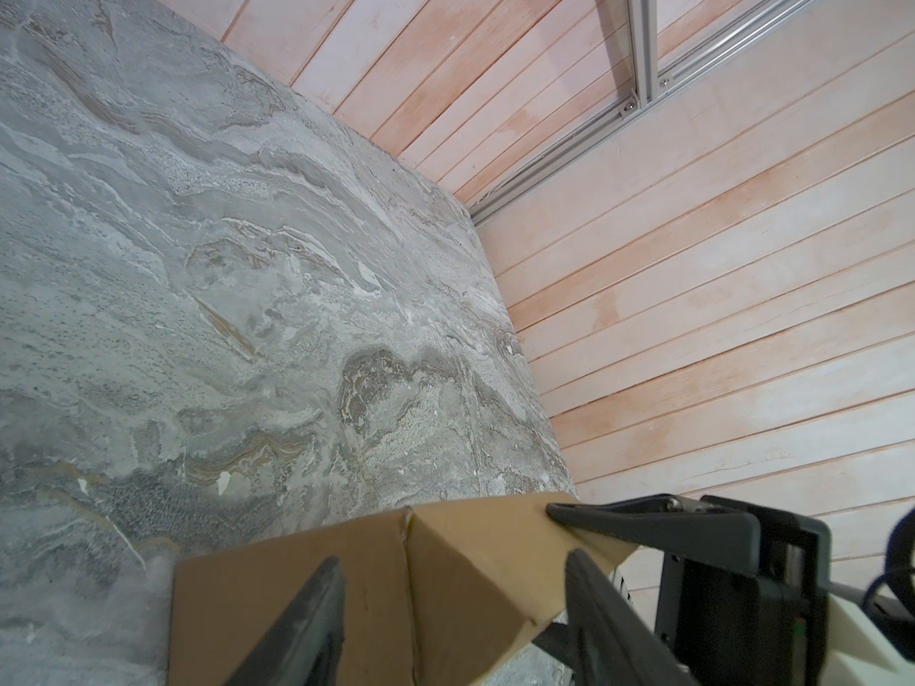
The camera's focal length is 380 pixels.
Is the cardboard located at (452, 570) inside 1cm of the manipulator's finger tips? Answer: No
